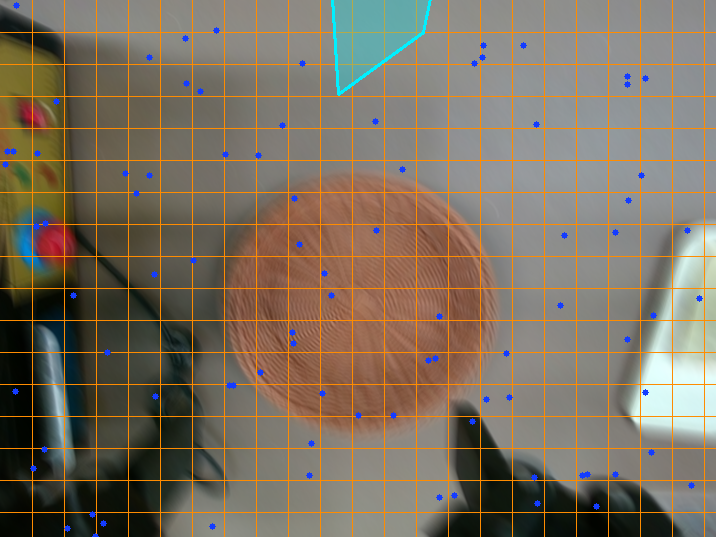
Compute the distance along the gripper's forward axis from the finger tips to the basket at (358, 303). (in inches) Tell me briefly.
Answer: The basket at (358, 303) is 13.6 inches ahead.
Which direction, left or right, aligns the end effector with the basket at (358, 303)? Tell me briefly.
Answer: Right.
